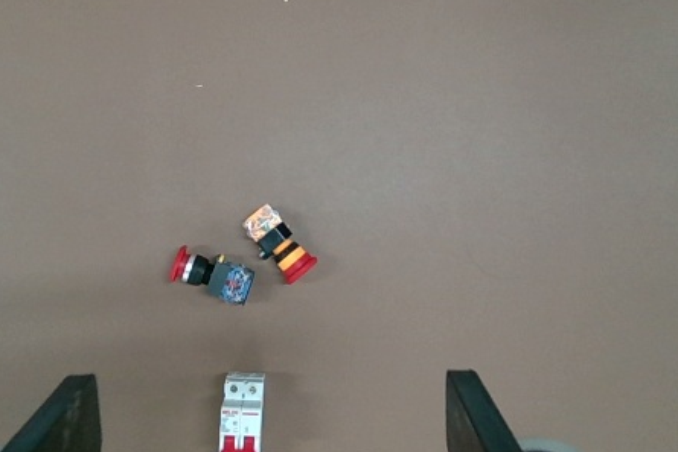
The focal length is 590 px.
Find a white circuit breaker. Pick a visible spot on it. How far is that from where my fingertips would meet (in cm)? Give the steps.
Where the fingertips would meet: at (272, 382), depth ~ 16.4 cm
White circuit breaker: at (241, 413), depth ~ 52.3 cm
Ahead = object depth - fingertip depth = 52.3 - 16.4 = 35.9 cm
Right of the fingertips ~ -5.1 cm
Down from the fingertips ~ 15.9 cm
Straight-line distance = sqrt(ahead**2 + right**2 + down**2) = sqrt(35.9**2 + (-5.1)**2 + 15.9**2) = 39.6 cm
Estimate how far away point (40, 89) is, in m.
0.599
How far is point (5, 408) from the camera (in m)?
0.574
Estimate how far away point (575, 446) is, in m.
0.590
